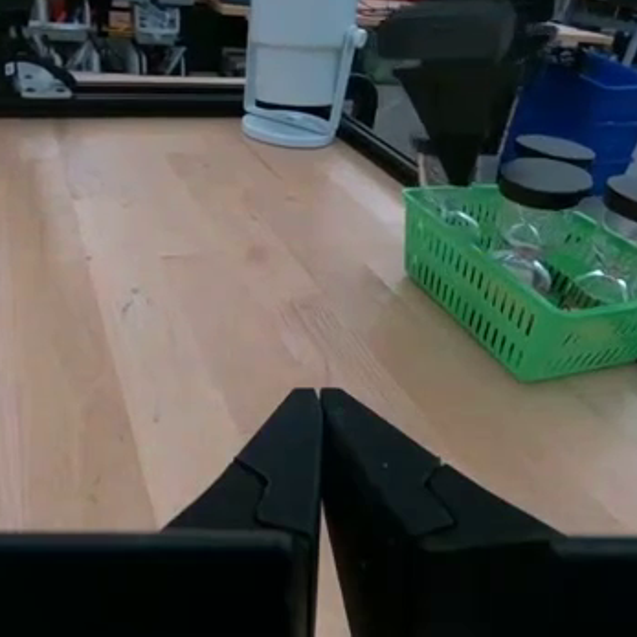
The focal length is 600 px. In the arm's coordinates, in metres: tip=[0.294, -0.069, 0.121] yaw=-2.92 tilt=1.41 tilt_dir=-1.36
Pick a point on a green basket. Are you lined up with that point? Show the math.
Green basket: pixel (551, 340)
Where the gripper would land if lowered vertically: below the image
Gap right in the image ≈ 0.145 m
Gap up in the image ≈ 0.170 m
Image right, in the arm's axes = (cos(yaw), sin(yaw)) = (cos(-2.92), sin(-2.92)) = (-0.976, -0.220)
Image up, in the arm's axes = (-sin(yaw), cos(yaw)) = (0.220, -0.976)
Move = gap right * image right + gap up * image up = 0.145 * (-0.976, -0.220) + 0.170 * (0.220, -0.976) = (-0.104, -0.198) m
New position = tip + move = (0.294, -0.069) + (-0.104, -0.198) = (0.190, -0.267) m
Length of the move = sqrt((-0.104)^2 + (-0.198)^2) = 0.224 m
Lined up (within 0.02 m)? 0.224 >= 0.02, so no
